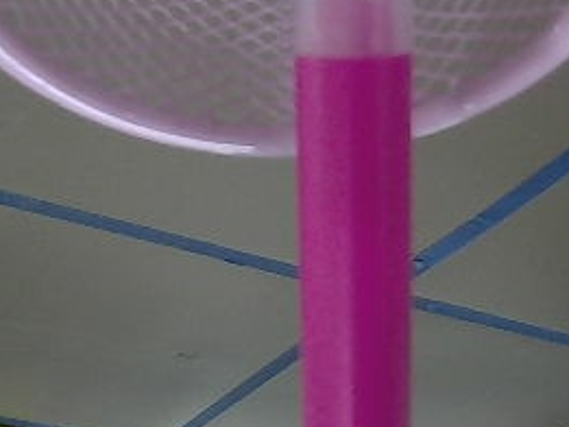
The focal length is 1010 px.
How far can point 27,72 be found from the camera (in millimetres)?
138

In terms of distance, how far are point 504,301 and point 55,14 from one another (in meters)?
0.323

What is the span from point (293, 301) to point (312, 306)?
0.306 m

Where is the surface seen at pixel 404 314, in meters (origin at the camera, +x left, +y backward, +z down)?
(-0.015, -0.130, 0.013)

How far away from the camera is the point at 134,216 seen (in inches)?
14.69

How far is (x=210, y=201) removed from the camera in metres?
0.364

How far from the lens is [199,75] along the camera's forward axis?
152 mm

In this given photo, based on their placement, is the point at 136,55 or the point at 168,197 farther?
the point at 168,197

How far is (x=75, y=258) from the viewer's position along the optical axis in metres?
0.400

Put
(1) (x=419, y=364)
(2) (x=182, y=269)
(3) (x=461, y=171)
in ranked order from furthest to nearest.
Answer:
(1) (x=419, y=364) > (2) (x=182, y=269) > (3) (x=461, y=171)

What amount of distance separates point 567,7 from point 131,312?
1.098 feet

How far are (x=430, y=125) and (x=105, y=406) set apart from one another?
433mm

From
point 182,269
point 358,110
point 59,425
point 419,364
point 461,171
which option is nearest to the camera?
point 358,110

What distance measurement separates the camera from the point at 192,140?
0.479 feet

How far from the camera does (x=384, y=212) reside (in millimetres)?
124

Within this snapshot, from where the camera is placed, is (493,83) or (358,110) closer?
(358,110)

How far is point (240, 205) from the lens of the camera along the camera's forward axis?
36.5 cm

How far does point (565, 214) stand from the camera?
36.9 centimetres

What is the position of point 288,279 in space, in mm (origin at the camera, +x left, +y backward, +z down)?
(-2, -416, 27)

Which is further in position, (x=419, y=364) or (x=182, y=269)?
(x=419, y=364)

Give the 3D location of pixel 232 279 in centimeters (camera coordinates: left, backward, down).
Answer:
(2.2, -41.7, 2.7)

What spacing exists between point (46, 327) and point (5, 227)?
0.302ft
